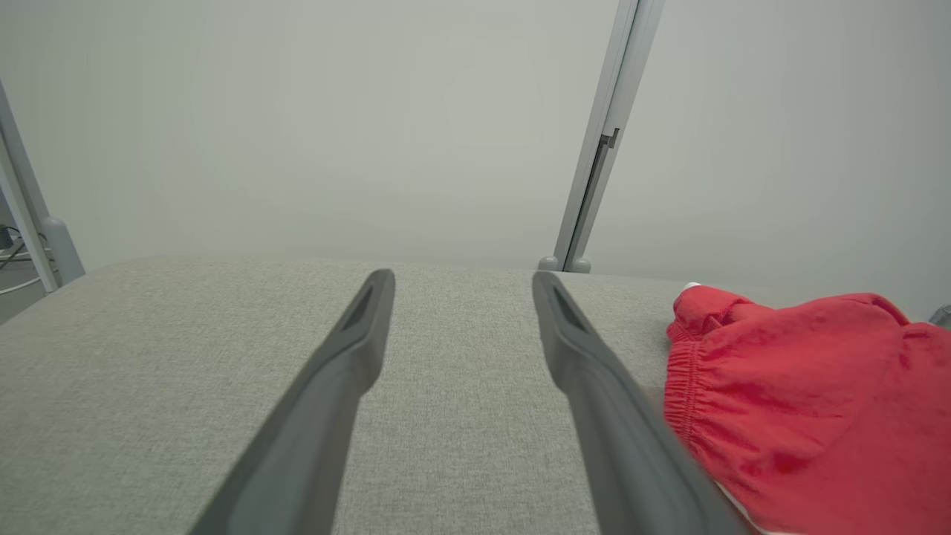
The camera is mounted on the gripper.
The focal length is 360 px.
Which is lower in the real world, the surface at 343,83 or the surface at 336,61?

surface at 343,83

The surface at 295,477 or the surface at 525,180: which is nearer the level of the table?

surface at 525,180

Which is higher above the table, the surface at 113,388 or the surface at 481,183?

surface at 481,183

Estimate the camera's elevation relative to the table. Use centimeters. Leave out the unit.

20.0

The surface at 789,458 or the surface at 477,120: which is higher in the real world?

surface at 477,120

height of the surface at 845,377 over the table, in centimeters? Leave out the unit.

6.5

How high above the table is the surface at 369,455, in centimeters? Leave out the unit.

0.0

